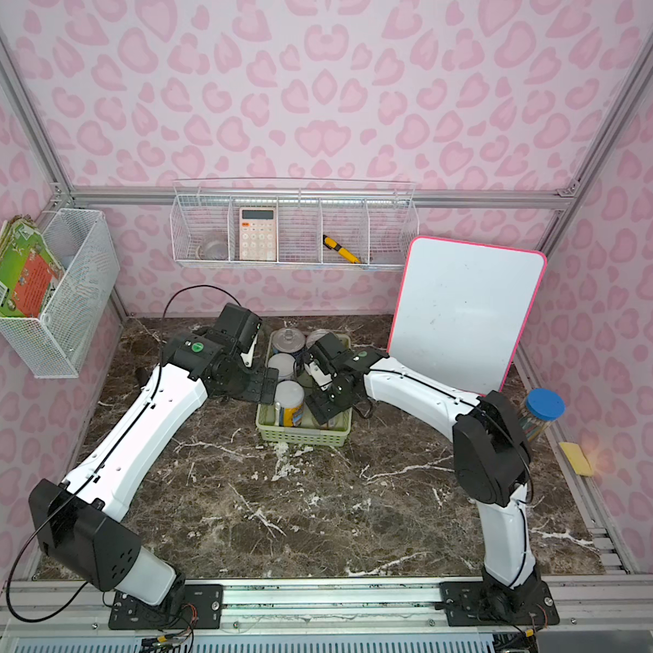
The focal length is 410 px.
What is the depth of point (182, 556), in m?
0.811
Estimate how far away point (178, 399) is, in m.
0.489
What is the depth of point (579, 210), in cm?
97.6
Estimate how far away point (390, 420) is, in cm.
100.3
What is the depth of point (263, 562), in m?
0.801
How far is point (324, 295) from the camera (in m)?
1.229
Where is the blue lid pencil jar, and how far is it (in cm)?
(544, 406), 79.6 cm
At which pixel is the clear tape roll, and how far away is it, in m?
(216, 251), 0.988 m
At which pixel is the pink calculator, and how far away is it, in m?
(258, 224), 0.963 m
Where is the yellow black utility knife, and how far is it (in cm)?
(330, 244), 100.7 cm
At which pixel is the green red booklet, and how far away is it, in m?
(23, 271), 0.744 m
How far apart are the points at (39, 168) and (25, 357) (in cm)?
42.7
